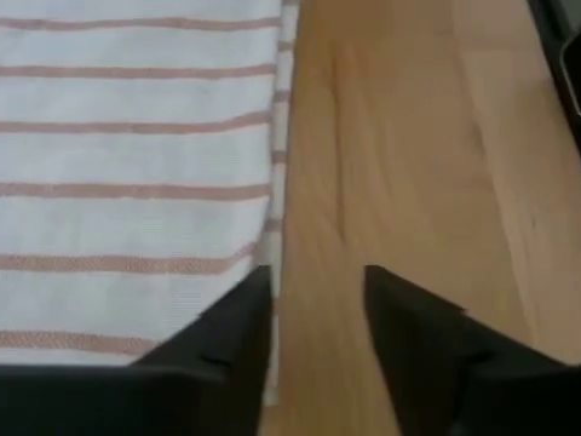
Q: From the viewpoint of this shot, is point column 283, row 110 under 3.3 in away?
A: No
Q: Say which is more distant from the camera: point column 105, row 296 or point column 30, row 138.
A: Point column 30, row 138
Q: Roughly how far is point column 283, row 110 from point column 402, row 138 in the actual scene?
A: About 2.2 in
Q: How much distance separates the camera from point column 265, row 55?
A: About 7.8 in
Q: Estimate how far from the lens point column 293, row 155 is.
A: About 7.0 in
